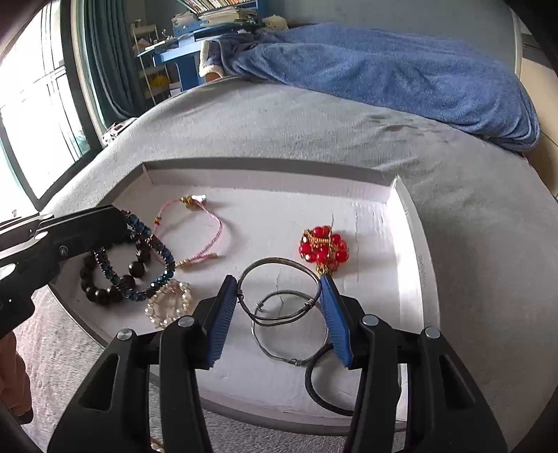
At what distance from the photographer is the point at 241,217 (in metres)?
0.191

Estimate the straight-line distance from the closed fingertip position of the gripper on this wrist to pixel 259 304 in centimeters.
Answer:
1.7

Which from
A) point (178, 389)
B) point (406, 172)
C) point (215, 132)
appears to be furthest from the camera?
point (215, 132)

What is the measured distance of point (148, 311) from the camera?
4.81 inches

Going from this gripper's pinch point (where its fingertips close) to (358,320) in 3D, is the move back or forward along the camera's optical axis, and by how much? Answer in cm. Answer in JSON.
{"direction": "back", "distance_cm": 5.1}

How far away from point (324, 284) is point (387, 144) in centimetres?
29.0

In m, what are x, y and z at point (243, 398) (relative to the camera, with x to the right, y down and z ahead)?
(-0.018, 0.096, 0.092)

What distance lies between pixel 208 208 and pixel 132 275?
97mm

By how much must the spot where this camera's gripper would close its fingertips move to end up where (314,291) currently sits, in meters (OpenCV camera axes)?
(0.024, 0.005, 0.007)

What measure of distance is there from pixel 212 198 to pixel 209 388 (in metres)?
0.173

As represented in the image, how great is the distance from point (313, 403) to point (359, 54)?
848 millimetres

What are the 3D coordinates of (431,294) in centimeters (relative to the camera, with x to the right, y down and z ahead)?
(8.7, 3.8, 9.4)

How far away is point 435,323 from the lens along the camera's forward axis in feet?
0.268

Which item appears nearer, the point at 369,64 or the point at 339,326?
the point at 339,326

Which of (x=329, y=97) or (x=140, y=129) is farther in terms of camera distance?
(x=329, y=97)

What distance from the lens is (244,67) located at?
63.9cm

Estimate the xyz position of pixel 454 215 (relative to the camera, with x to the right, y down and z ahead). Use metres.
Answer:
(0.205, -0.015, 0.184)

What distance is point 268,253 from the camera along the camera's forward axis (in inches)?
6.40

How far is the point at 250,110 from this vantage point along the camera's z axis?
0.427 m

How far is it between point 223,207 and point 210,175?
0.139ft

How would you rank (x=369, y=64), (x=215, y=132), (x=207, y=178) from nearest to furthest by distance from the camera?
(x=207, y=178), (x=215, y=132), (x=369, y=64)

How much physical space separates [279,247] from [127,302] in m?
0.133

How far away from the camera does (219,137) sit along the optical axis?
1.089 feet

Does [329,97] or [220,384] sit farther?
[329,97]

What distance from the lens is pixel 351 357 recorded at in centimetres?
6.2

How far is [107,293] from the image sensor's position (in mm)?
129

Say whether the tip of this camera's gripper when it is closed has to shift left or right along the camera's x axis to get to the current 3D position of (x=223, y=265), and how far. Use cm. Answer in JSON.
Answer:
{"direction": "left", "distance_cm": 4.1}
